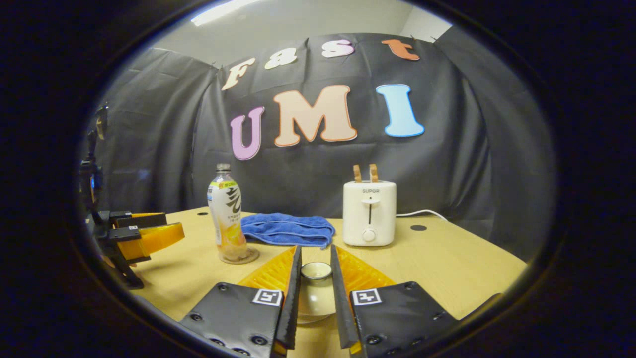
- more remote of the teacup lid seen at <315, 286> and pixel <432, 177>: pixel <432, 177>
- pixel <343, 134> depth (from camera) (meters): 0.653
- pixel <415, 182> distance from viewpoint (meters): 0.549
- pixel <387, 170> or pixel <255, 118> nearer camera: pixel <387, 170>
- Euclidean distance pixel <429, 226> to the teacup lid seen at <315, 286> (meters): 0.502
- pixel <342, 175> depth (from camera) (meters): 0.667
